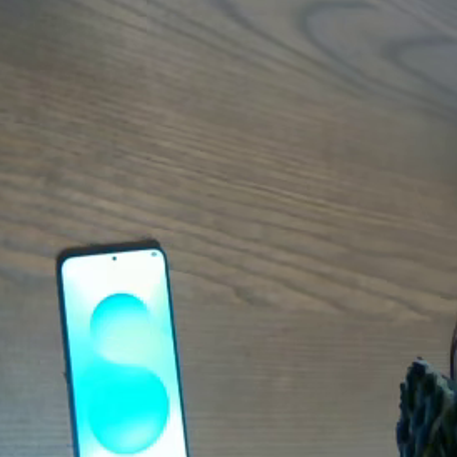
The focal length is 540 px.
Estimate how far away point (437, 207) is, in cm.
50.4
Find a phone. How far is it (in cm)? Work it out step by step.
Pixel: (119, 329)
Edge pixels: (69, 380), (177, 368)
Size in the image = √((177 - 69)² + (380 - 368)²) = 109 px
Real size ≈ 7.3 cm
Depth = focal length × real size / size in the image = 540 × 7.3 / 109 = 36.2 cm
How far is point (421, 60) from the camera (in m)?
0.52
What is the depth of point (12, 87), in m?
0.35
